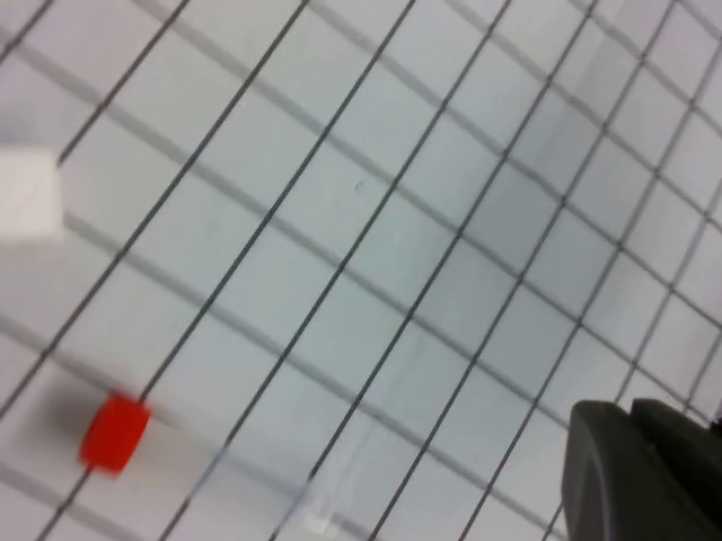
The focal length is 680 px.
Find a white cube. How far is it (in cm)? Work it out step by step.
Pixel: (24, 191)
Edges: (31, 145), (31, 244)
Size in the image = 244 - 145 = 99 px
Physical size ≈ 3.8 cm
Distance from the camera = focal length · physical size / size in the image = 680 · 3.8 / 99 = 26.1 cm
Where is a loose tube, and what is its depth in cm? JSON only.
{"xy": [114, 431], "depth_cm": 28.0}
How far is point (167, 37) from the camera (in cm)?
31.8
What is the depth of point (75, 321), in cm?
28.9
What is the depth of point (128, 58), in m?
0.31
